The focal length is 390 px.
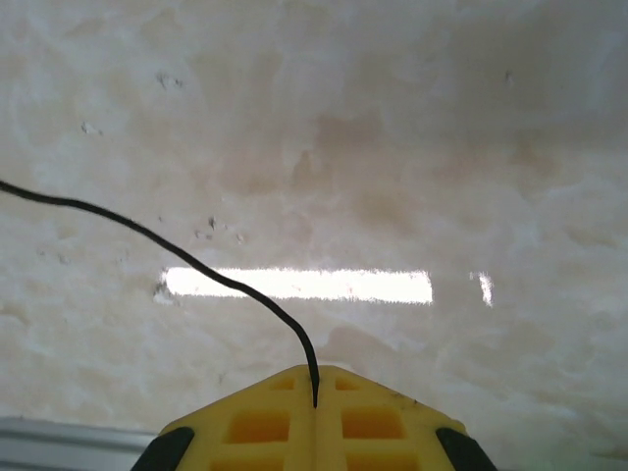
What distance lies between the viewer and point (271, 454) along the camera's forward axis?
0.192ft

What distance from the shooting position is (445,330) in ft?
0.65

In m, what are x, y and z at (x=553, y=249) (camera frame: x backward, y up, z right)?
(-0.177, -0.005, 0.111)

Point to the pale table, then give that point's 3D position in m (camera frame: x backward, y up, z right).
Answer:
(412, 147), at (-0.175, 0.042, 0.045)

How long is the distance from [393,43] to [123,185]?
152 millimetres

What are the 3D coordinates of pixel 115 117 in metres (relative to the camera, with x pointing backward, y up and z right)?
(-0.194, 0.062, -0.101)

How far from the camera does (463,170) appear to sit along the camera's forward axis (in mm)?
174

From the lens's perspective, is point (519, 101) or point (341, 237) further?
point (341, 237)

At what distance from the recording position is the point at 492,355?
198mm

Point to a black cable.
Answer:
[196,263]

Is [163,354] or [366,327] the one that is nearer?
[366,327]

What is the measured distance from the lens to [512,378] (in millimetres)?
200

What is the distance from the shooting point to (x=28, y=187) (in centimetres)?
21.5

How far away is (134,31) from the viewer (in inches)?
7.08

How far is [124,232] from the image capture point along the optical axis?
0.698ft

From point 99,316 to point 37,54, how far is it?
146 mm

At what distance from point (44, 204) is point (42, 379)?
12.5cm

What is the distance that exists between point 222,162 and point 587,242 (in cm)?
17.6

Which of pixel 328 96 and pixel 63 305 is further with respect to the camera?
pixel 63 305
